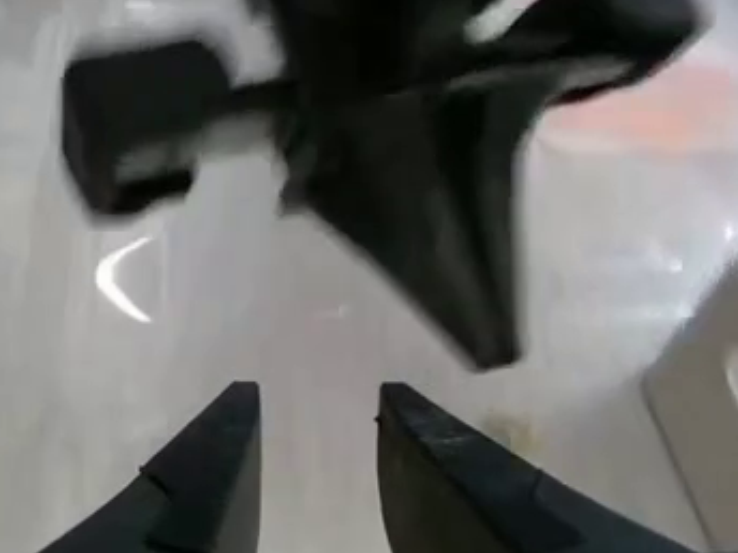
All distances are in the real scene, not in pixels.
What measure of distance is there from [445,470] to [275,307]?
0.238 m

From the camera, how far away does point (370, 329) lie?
1.036 ft

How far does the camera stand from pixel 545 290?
1.157 feet

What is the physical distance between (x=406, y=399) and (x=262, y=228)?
24.7cm

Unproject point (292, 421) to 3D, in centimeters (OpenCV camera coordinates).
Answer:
(-3.1, 5.9, 28.0)

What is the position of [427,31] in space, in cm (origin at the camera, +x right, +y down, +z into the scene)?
(1.5, -6.4, 18.9)

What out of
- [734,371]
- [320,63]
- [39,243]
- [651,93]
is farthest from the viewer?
[651,93]

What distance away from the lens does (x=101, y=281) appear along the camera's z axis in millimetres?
299

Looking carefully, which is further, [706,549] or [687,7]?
[706,549]

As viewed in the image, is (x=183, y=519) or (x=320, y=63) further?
(x=320, y=63)

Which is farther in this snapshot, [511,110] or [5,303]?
[5,303]

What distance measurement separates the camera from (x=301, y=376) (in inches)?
11.54

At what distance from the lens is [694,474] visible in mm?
296

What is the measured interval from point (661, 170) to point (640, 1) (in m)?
0.234

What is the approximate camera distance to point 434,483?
81mm

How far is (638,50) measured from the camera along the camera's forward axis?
0.215 m

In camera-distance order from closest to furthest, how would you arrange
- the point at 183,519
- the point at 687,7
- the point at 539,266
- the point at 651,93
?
the point at 183,519, the point at 687,7, the point at 539,266, the point at 651,93

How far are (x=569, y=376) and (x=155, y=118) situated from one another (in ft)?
0.767

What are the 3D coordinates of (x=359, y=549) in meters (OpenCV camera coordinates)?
(-0.004, 0.100, 0.255)

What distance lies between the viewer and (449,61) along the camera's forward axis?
0.192 meters

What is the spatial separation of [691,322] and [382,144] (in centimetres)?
17.9

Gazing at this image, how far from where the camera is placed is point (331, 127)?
0.579ft

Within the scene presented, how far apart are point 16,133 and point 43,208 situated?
0.180ft
